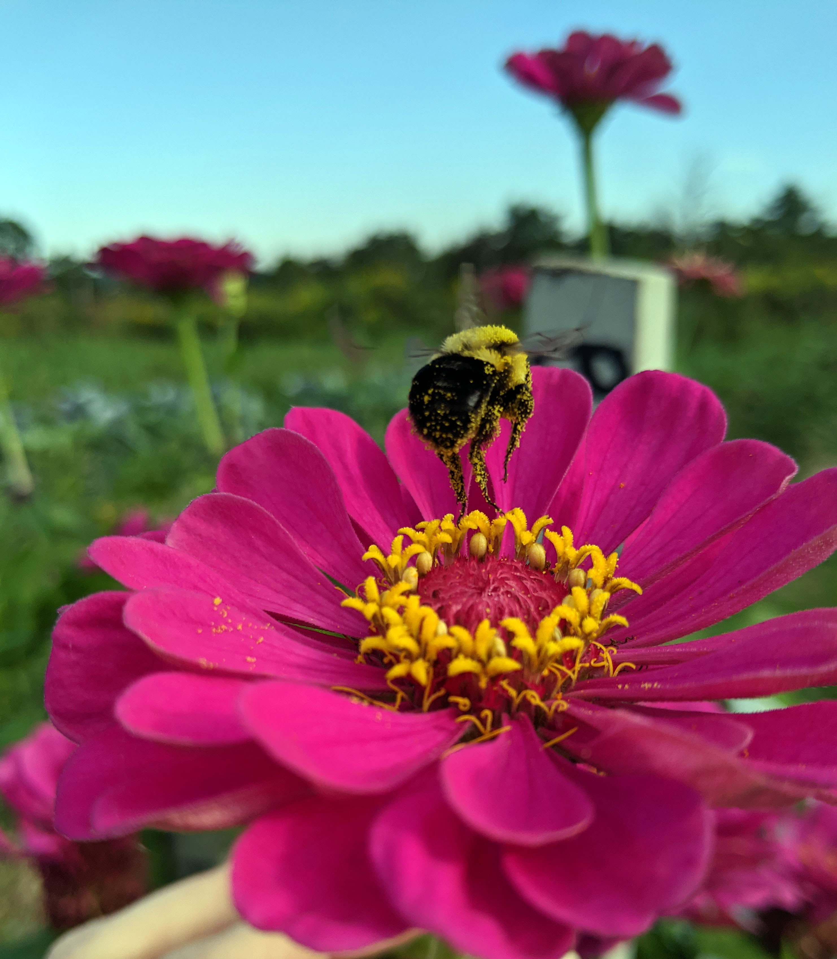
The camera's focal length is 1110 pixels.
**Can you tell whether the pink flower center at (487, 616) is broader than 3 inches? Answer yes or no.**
no

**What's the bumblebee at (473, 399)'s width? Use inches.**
It's about 0.5 inches across.

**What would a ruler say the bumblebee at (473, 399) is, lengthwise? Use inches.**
It measures roughly 0.8 inches.

